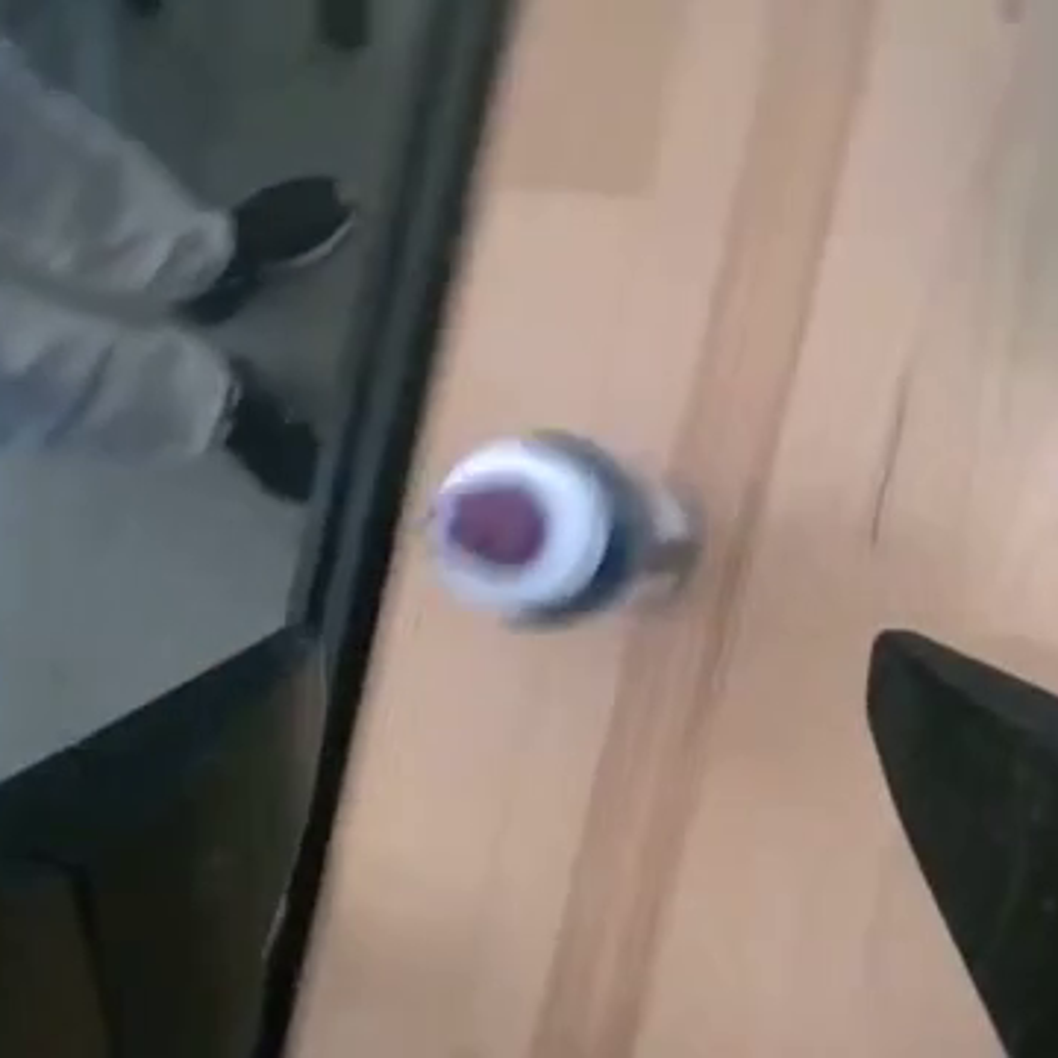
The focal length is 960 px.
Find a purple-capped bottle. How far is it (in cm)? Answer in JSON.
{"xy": [562, 539], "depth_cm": 15.0}
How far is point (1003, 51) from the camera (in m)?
0.218
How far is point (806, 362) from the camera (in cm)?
23.1
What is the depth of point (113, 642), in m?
1.089
